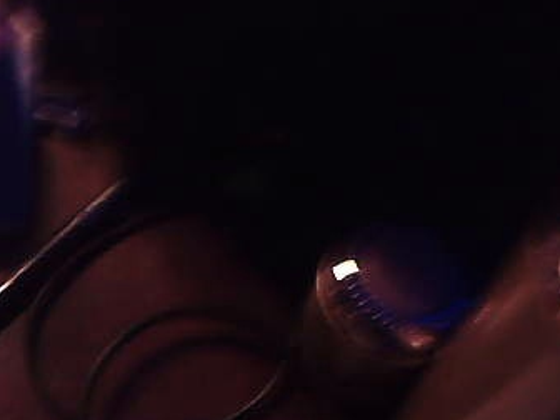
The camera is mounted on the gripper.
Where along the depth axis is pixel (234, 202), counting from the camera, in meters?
0.377 m
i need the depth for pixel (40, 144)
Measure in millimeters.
376 mm
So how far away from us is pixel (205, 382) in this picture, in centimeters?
32.6 cm
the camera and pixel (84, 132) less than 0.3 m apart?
nope
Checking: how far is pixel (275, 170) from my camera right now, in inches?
15.2 in
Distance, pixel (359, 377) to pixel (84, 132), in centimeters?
18.5 cm
